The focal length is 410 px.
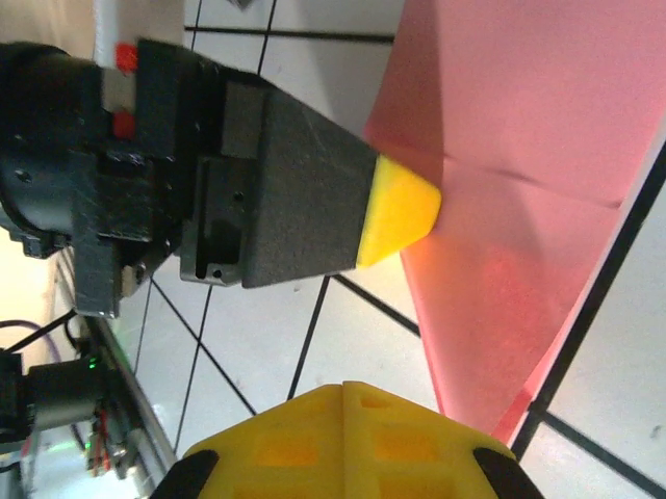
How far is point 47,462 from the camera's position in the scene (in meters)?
0.67

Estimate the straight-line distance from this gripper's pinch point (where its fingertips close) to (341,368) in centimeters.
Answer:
9.1

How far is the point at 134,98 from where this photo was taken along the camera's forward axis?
0.09 meters

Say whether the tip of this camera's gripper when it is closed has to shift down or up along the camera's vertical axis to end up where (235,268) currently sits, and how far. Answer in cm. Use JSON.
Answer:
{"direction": "up", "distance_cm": 3.0}

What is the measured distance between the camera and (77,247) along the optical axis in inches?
3.69

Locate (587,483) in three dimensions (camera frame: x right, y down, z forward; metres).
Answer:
(0.070, 0.063, 0.112)

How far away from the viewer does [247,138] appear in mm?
114

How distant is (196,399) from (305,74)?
0.23 m

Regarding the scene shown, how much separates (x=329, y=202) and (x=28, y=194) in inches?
3.26

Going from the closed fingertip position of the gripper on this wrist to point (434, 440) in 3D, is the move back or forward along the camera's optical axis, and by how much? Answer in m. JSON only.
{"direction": "back", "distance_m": 0.027}

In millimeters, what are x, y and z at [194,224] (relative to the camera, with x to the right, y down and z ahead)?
(-41, -9, 121)

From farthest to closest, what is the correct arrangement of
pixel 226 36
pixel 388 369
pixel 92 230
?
1. pixel 226 36
2. pixel 388 369
3. pixel 92 230

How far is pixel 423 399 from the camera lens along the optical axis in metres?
0.15

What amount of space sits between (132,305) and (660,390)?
1.292 feet

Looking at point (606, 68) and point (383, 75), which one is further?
point (383, 75)

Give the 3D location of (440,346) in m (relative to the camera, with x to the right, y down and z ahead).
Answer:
(0.038, 0.033, 0.146)

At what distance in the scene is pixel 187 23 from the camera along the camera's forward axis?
11.98 inches

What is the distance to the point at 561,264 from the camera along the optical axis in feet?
0.39

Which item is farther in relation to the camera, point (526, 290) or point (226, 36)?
point (226, 36)

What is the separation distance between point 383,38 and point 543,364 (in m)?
0.14

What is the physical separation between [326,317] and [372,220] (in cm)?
8.1

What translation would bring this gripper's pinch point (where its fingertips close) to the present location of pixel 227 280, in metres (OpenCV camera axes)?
(-0.035, -0.026, 0.036)

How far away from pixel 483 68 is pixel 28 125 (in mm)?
136

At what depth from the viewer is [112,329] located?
432 millimetres

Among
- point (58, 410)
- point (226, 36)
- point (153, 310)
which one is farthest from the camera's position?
point (58, 410)

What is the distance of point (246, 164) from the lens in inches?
4.63

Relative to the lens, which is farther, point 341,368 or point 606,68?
point 341,368
